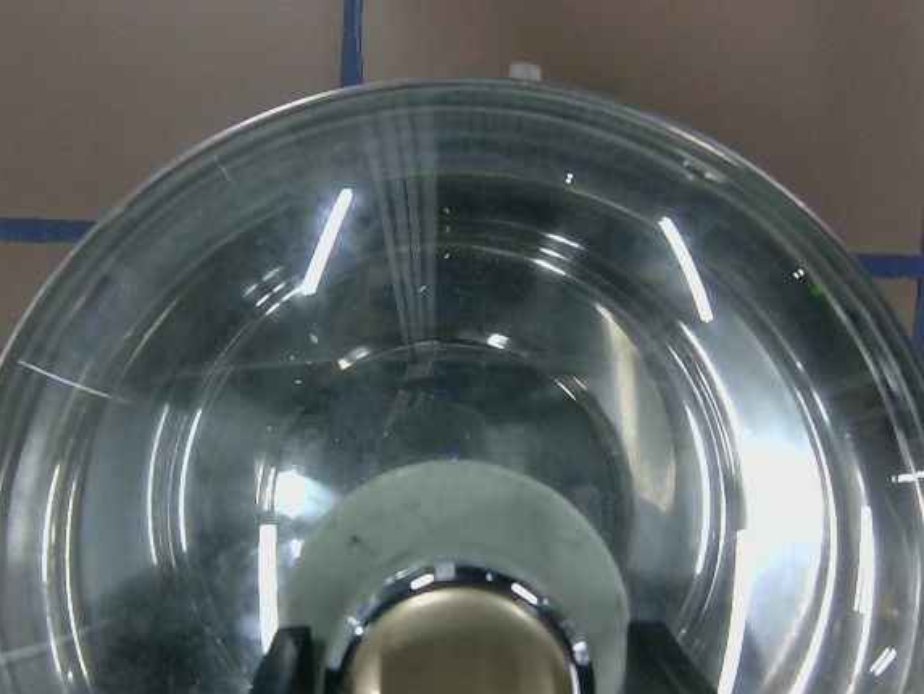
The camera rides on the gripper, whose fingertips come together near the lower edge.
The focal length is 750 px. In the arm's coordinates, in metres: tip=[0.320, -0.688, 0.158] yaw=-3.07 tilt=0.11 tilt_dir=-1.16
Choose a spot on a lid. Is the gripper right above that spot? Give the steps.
Lid: pixel (524, 291)
Going straight down, the gripper lands at: (468, 662)
Offset right in the picture ≈ 0.021 m
Offset up in the picture ≈ 0.090 m
Picture right, in the arm's axes = (cos(yaw), sin(yaw)) = (cos(-3.07), sin(-3.07)) = (-0.997, -0.072)
Picture up, in the arm's axes = (-sin(yaw), cos(yaw)) = (0.072, -0.997)
Move = offset right × picture right + offset up × picture up = 0.021 × (-0.997, -0.072) + 0.090 × (0.072, -0.997) = (-0.014, -0.091) m
Target = tip + move = (0.320, -0.688) + (-0.014, -0.091) = (0.306, -0.779) m
Length of the move = √((-0.014)² + (-0.091)²) = 0.092 m
Lined up (within 0.02 m)? 0.092 ≥ 0.02, so no
